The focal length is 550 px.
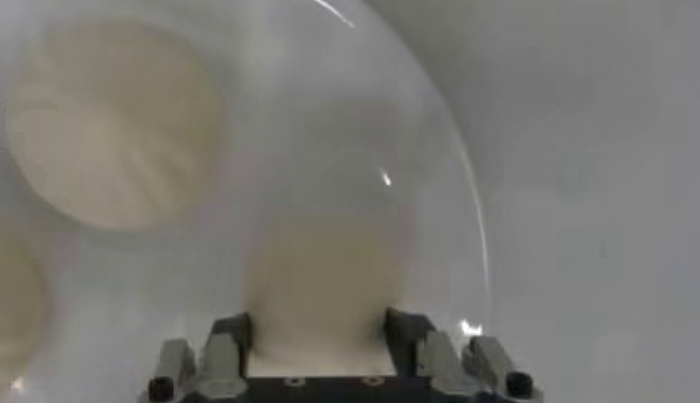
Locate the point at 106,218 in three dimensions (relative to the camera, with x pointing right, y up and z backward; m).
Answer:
(-0.099, -0.007, -0.212)

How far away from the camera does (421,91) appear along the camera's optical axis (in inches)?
9.49

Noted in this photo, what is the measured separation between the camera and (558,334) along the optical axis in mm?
299

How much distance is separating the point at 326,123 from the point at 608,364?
207 millimetres

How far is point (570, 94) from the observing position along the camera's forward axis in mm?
294

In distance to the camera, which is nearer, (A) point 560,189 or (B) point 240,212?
(B) point 240,212

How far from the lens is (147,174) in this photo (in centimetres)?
21.4

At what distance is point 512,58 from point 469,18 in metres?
0.030

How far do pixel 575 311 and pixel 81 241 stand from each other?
0.249m

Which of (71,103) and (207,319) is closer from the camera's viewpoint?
(71,103)

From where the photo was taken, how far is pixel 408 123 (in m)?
0.245

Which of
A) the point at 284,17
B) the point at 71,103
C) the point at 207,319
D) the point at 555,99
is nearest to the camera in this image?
the point at 71,103

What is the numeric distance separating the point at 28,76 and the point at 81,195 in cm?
5.0

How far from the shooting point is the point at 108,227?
8.39 inches

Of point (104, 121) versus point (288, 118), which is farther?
point (288, 118)

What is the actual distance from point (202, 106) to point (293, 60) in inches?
1.71

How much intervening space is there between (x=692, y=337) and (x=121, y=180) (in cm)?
32.1

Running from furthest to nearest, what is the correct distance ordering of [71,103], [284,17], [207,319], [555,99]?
[555,99], [207,319], [284,17], [71,103]

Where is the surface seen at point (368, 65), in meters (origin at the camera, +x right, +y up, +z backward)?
(0.008, 0.059, -0.236)

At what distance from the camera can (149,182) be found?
215mm

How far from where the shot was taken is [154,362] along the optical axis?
0.249 m

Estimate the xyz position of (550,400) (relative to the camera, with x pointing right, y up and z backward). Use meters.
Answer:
(0.106, -0.106, -0.299)

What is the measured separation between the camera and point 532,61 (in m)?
0.286
